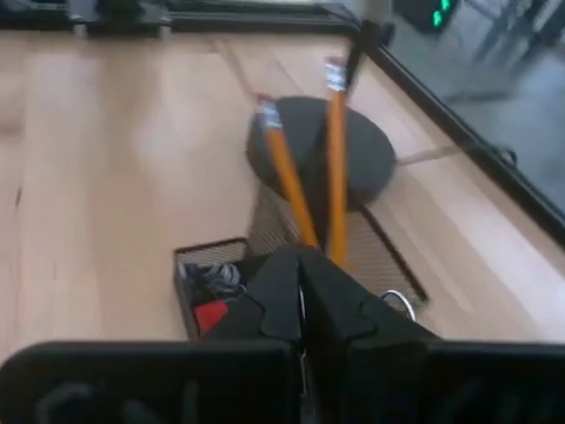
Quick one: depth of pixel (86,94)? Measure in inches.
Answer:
15.6 inches
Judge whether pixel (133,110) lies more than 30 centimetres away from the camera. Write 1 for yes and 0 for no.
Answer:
1
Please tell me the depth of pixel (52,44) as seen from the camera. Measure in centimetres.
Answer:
44.6 centimetres
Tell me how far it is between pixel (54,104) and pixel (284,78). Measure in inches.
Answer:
11.1 inches
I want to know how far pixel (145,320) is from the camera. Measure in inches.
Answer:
9.7 inches
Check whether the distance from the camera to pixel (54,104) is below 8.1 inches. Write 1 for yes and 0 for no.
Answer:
0
